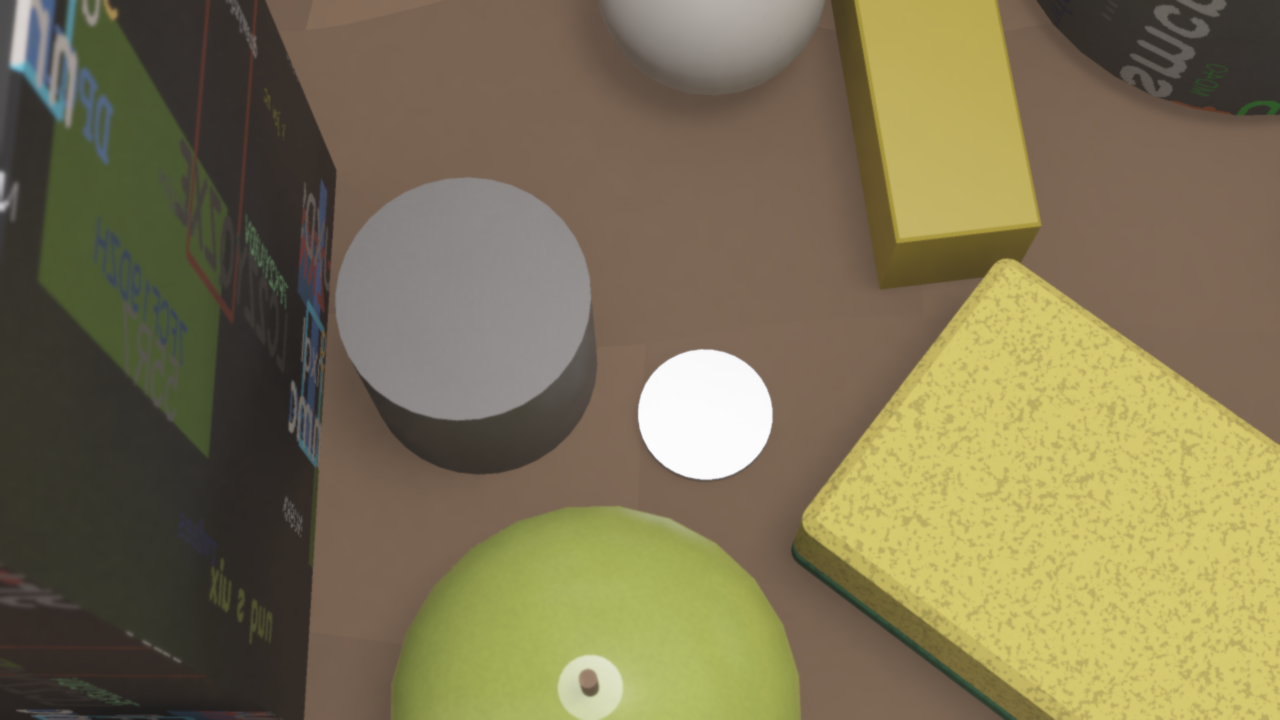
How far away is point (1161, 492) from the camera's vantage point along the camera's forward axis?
0.950ft

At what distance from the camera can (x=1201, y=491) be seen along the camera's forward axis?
290mm

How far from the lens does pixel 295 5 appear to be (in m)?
0.345

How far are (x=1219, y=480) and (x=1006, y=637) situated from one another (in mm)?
42

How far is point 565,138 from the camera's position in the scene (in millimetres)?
337

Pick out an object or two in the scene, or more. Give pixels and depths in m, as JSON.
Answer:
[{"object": "coin", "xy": [705, 415], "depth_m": 0.320}]

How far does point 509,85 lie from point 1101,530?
131 millimetres

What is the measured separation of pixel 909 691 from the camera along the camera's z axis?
308 mm

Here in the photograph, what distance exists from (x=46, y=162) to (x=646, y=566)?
0.114 m

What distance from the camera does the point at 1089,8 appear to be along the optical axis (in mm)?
322

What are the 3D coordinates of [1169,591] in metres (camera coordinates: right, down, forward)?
(0.080, 0.035, 0.285)

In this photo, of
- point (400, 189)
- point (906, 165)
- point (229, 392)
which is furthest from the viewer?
point (400, 189)

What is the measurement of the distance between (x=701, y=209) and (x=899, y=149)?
4.0cm

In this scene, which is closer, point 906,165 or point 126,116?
point 126,116

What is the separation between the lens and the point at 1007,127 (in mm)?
310

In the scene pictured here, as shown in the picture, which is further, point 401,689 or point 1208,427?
point 1208,427

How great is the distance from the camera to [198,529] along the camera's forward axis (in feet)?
0.770

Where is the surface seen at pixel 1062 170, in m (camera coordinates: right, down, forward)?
(0.075, -0.034, 0.334)
